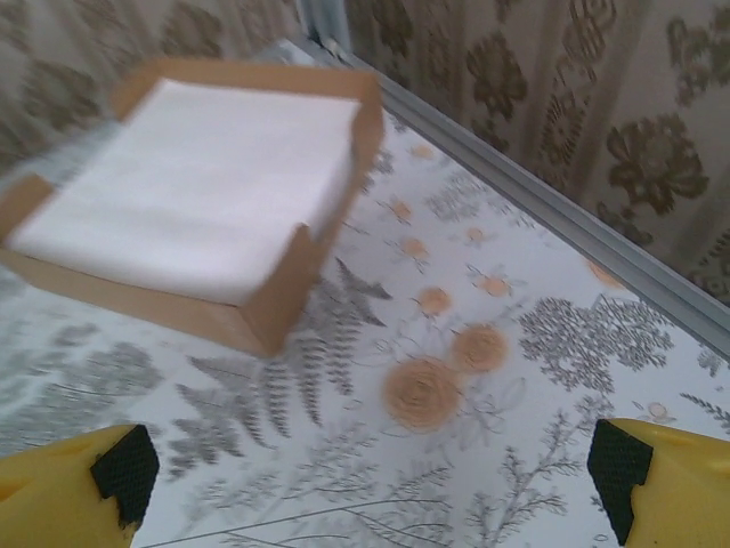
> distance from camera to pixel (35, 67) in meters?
0.405m
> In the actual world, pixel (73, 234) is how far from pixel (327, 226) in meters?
0.165m
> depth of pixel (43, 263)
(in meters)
0.257m
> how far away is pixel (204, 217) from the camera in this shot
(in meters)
0.277m
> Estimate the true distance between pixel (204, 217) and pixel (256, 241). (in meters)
0.051m
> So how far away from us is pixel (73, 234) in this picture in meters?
0.285m
